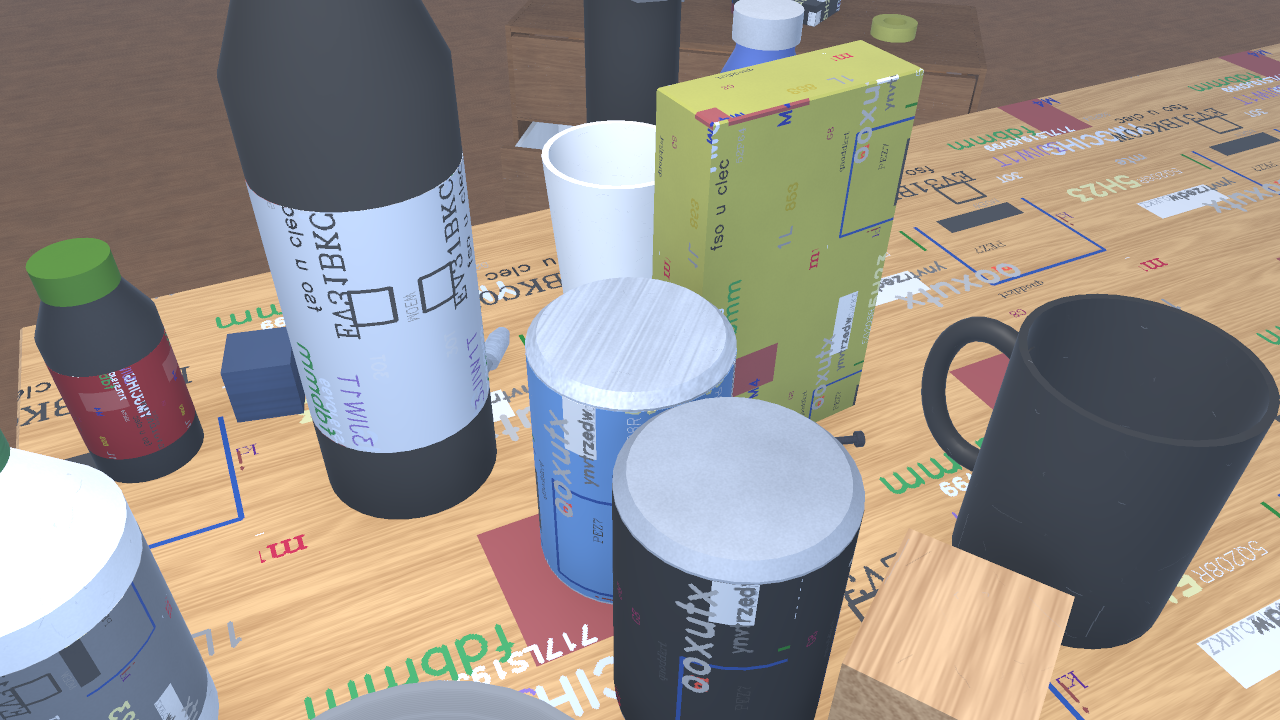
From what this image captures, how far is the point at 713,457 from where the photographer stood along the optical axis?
27.9 centimetres

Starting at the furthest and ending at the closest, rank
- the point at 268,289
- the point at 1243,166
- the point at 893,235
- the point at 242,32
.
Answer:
1. the point at 1243,166
2. the point at 893,235
3. the point at 268,289
4. the point at 242,32

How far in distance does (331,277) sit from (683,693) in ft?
0.59

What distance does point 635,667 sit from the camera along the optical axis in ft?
0.98

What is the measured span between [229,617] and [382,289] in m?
0.14

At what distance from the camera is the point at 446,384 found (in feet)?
1.22

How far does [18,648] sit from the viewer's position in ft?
0.80

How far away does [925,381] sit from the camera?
0.40 metres

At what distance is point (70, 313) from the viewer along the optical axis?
36.9 centimetres

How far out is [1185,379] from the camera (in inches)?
13.93

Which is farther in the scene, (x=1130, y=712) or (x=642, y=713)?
(x=1130, y=712)

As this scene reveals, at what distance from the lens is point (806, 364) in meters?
0.42

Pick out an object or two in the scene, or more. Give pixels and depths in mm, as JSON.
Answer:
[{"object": "box", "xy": [786, 210], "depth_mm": 359}, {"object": "bottle", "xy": [112, 363], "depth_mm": 380}]

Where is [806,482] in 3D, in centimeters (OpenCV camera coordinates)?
(4.8, 3.5, 27.2)

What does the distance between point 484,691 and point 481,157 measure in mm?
2320

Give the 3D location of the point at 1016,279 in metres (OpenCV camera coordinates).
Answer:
(0.221, -0.047, 0.553)

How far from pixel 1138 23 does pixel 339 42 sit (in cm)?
379.7

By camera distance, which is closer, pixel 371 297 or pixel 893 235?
pixel 371 297
